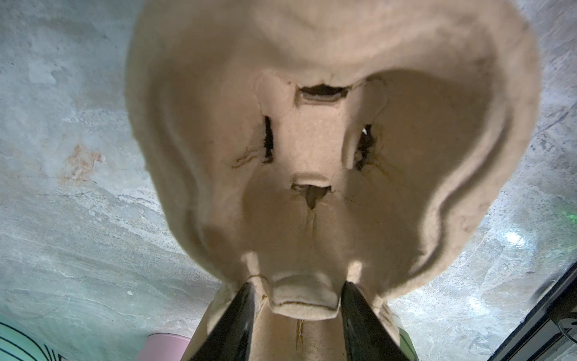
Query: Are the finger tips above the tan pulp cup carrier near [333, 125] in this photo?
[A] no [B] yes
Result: A
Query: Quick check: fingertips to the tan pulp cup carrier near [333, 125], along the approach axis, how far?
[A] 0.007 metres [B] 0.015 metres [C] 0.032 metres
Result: C
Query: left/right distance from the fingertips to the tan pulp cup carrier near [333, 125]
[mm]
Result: right by 18 millimetres
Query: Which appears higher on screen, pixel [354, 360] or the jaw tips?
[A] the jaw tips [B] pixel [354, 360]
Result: A
